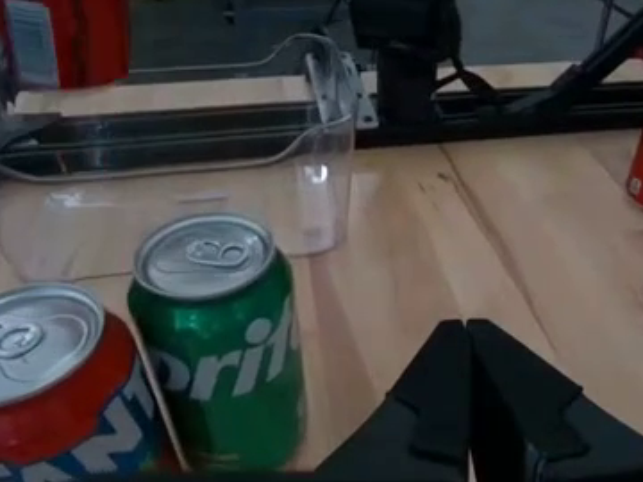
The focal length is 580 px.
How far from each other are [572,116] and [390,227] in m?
0.252

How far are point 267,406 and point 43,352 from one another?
0.093m

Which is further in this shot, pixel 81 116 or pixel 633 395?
pixel 81 116

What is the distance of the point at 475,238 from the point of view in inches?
16.97

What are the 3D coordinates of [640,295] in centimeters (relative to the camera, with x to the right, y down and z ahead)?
(21.9, 3.8, 37.1)

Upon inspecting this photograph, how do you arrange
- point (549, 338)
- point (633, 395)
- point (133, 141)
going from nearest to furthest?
point (633, 395) → point (549, 338) → point (133, 141)

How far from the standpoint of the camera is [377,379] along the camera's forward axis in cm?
33.2

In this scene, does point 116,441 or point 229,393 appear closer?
point 116,441

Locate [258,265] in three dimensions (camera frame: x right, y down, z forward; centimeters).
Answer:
(-2.3, 0.9, 22.8)

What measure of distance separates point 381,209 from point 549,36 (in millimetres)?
3133

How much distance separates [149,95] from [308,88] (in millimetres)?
169

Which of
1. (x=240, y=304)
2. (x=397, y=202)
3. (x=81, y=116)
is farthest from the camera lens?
(x=81, y=116)

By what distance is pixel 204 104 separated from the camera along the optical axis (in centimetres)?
62.6

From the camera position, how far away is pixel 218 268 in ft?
0.748

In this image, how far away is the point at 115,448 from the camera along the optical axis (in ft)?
0.682

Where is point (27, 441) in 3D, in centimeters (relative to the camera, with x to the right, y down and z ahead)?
(-8.9, 6.2, 18.9)

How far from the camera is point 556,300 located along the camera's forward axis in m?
0.372

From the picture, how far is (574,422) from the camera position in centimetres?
6.3

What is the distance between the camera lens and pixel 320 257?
1.392 ft

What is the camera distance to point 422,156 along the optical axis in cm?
53.5

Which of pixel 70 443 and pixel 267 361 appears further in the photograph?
pixel 267 361

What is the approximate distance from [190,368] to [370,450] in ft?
0.595

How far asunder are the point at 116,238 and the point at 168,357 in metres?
0.242
